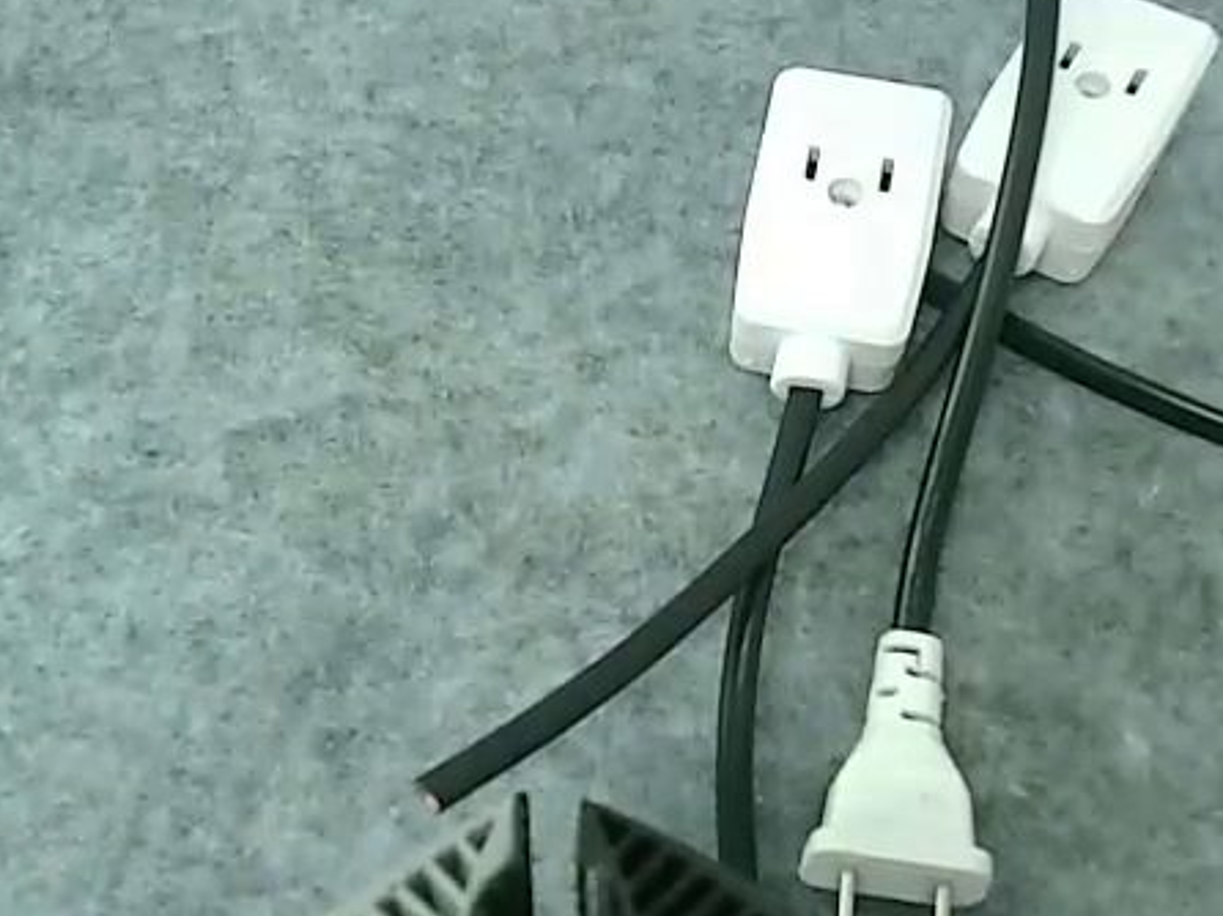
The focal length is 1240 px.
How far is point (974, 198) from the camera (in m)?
0.17
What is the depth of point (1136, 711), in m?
0.16
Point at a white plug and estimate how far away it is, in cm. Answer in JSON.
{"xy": [854, 149], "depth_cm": 17.1}
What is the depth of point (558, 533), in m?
0.17
